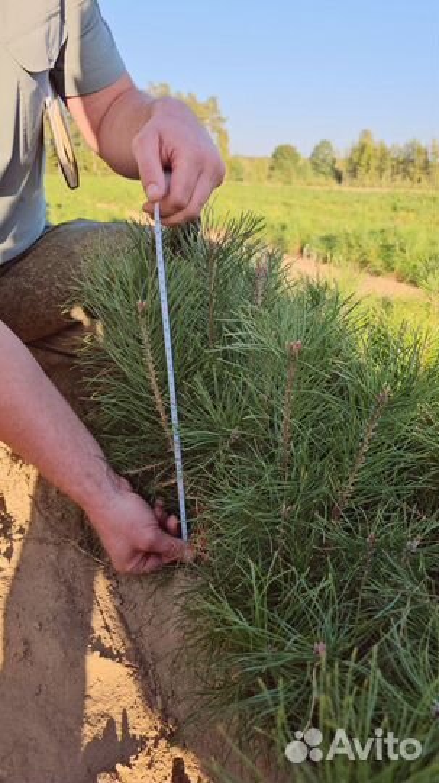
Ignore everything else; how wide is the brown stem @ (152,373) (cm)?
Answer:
0.9 centimeters.
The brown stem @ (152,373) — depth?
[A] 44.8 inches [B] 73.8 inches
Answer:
[A] 44.8 inches
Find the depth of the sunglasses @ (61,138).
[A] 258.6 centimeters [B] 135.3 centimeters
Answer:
[B] 135.3 centimeters
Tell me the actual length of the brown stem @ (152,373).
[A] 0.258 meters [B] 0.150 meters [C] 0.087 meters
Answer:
[B] 0.150 meters
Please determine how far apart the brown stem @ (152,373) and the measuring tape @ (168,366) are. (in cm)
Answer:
1.8 centimeters.
